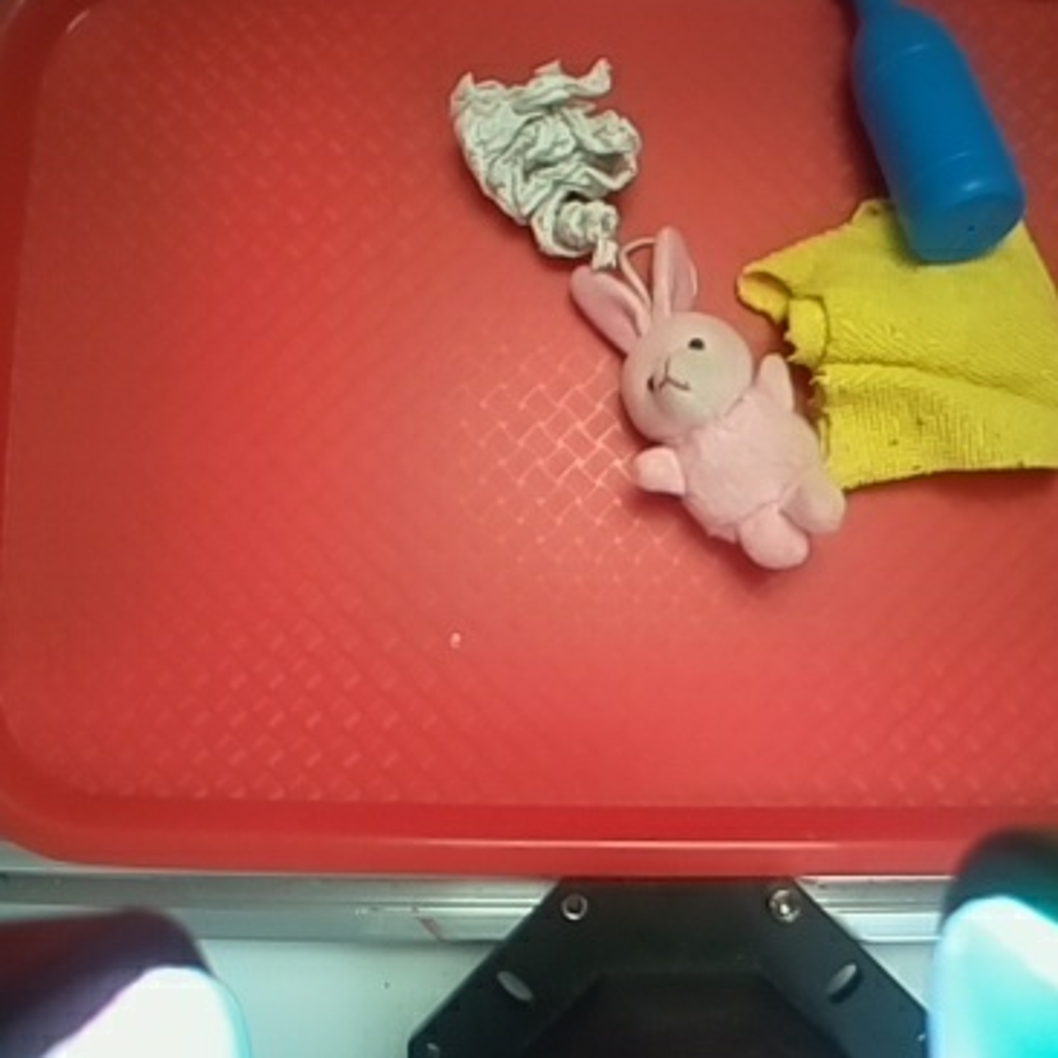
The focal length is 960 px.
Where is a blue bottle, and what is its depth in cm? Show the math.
Position in the image: (932, 117)
Endpoints: (863, 120), (974, 80)
Span in pixels = √((974 − 863)² + (120 − 80)²) = 118 px
Physical span ≈ 3.3 cm
Depth = focal length × physical span ÷ span in pixels = 960 × 3.3 ÷ 118 = 26.8 cm
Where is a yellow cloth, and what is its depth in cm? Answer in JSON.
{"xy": [938, 374], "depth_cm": 27.0}
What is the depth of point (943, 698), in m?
0.29
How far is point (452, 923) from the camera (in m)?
0.28
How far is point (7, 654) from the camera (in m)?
0.28
